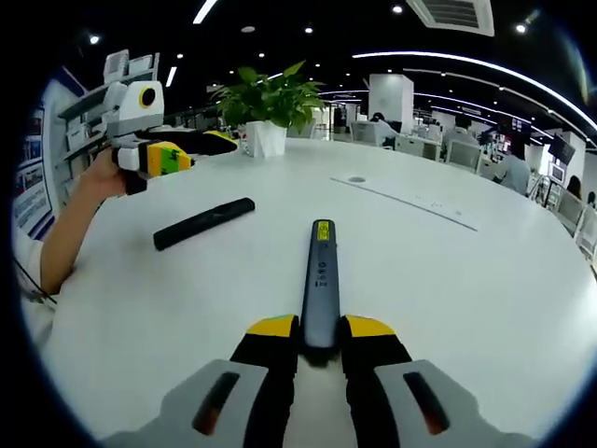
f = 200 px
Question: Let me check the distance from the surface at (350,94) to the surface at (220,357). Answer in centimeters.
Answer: 671.9cm

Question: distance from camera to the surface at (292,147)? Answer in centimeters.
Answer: 81.5cm

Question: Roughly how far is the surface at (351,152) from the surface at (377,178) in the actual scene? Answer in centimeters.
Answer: 35.6cm

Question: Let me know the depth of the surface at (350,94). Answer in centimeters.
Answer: 509.3cm

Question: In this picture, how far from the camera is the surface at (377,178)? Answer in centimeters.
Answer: 41.3cm

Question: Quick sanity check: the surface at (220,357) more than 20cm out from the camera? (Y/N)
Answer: N

